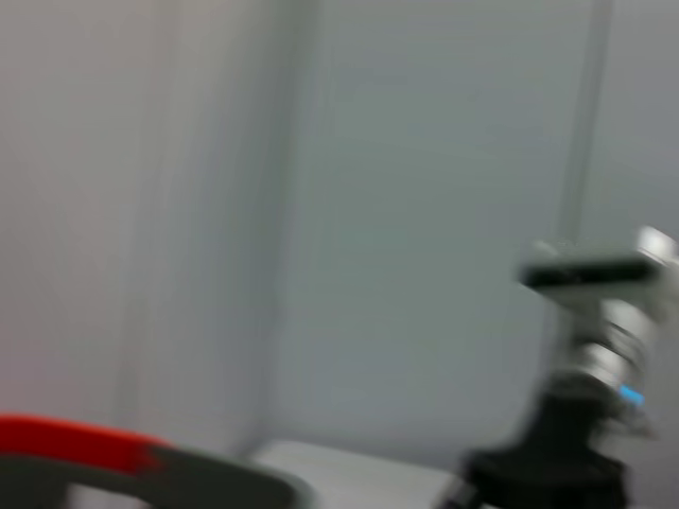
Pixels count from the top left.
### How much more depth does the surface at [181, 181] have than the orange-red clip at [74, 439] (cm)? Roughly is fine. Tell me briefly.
by 24 centimeters

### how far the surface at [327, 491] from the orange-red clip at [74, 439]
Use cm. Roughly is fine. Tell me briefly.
The distance is about 44 centimeters.

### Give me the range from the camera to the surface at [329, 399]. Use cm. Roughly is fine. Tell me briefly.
Looks like 95 centimeters.

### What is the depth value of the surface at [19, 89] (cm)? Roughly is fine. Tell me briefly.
The camera is 44 centimeters from the surface at [19, 89].

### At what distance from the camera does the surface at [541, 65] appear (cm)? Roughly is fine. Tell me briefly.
Maybe 85 centimeters.

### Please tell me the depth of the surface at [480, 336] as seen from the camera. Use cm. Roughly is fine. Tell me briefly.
The depth is 89 centimeters.

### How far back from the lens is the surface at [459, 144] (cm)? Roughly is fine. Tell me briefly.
Roughly 88 centimeters from the viewpoint.

